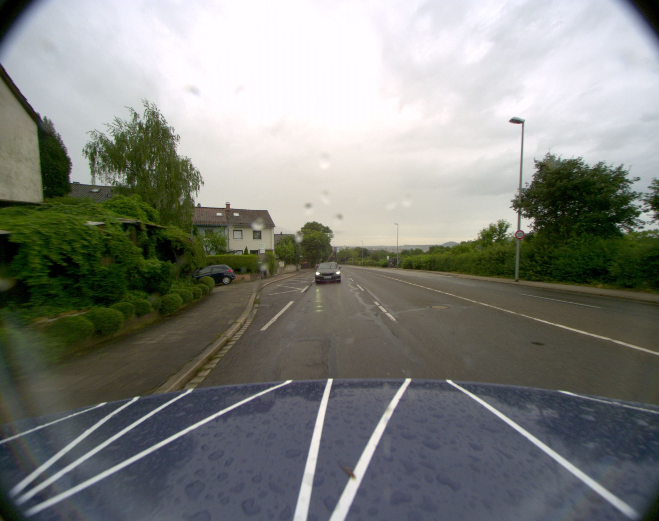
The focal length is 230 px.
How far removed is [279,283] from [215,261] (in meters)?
5.17

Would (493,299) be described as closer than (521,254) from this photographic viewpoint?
Yes

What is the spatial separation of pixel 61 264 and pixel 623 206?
2215cm

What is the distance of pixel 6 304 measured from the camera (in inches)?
140

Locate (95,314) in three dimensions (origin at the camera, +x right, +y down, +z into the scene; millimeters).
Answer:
(-4713, 1019, 4644)

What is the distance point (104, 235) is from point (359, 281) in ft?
51.6

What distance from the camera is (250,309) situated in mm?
8126

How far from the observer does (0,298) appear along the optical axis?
345cm

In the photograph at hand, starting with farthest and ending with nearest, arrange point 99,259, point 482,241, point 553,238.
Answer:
point 482,241 > point 553,238 > point 99,259

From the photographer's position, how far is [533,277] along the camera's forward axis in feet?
49.9

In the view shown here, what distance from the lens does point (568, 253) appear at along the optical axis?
508 inches

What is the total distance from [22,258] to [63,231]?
2.42 feet

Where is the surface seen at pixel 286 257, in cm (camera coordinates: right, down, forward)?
(-642, -80, 3328)

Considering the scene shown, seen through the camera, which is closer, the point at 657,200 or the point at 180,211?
the point at 657,200

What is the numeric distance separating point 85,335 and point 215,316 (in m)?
3.36

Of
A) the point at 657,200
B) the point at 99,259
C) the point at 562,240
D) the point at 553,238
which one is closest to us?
the point at 99,259

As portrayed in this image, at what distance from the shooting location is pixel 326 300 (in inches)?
394

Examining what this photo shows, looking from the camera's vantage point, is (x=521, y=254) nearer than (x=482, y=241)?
Yes

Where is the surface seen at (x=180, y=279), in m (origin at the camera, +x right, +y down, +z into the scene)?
(-5.75, 0.63, 8.84)

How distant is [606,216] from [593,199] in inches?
58.4

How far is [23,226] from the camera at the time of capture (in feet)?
12.5

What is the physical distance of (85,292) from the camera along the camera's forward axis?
455 centimetres

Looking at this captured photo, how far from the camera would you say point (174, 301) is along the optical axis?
637 centimetres
